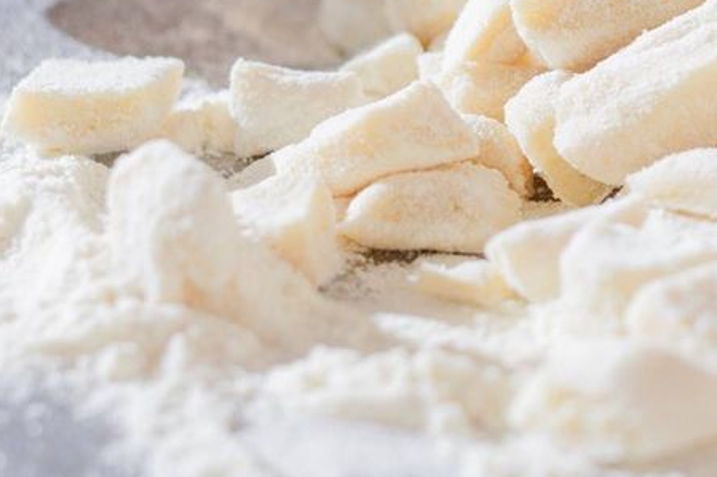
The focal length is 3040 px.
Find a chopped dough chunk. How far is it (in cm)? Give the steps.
Position in the image: (91, 104)
Endpoints: (5, 118), (181, 88)
Apparent size = √((181 − 5)² + (118 − 88)²) = 179 px
Physical size ≈ 2.5 cm
Depth = focal length × physical size / apparent size = 3040 × 2.5 / 179 = 42.5 cm
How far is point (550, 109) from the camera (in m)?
0.42
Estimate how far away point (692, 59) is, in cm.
41.6
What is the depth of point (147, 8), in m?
0.49
